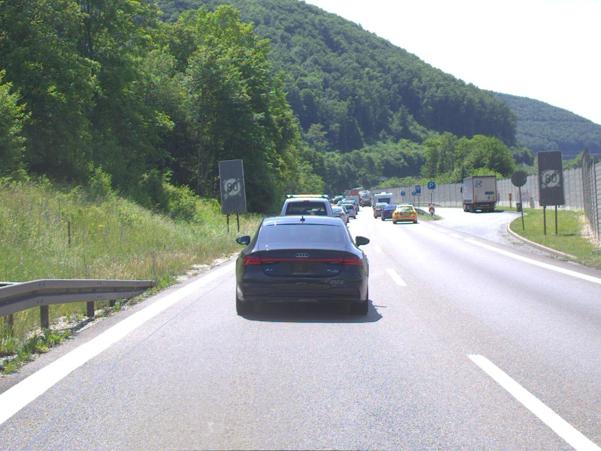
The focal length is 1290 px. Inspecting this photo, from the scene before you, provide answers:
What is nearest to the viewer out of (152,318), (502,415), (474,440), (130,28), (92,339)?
(474,440)

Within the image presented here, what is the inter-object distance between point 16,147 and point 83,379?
3409 cm

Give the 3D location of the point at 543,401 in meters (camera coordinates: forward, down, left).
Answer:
(10.38, 1.41, -1.95)

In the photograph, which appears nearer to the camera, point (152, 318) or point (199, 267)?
point (152, 318)

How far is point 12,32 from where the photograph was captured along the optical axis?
5181 cm

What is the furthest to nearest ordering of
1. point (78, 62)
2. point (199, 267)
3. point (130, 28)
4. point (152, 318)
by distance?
point (130, 28) > point (78, 62) > point (199, 267) > point (152, 318)

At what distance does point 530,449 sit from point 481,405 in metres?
1.75

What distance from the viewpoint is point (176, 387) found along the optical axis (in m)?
10.9

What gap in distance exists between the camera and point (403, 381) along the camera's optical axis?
11.4m

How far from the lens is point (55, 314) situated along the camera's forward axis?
16563mm

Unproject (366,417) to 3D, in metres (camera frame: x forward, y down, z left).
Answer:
(9.49, 1.40, -0.48)

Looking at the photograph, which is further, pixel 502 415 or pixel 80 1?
pixel 80 1

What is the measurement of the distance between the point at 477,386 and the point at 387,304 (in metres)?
9.42

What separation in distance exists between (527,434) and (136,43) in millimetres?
59208

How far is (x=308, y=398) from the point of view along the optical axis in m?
10.3

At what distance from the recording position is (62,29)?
53.1 m

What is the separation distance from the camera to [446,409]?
9.89 m

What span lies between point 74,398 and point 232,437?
204 cm

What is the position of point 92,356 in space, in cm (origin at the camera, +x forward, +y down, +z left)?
(1316, 133, 213)

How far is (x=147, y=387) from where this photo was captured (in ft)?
35.8

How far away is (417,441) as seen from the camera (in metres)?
8.51

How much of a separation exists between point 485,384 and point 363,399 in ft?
4.97

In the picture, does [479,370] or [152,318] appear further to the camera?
[152,318]
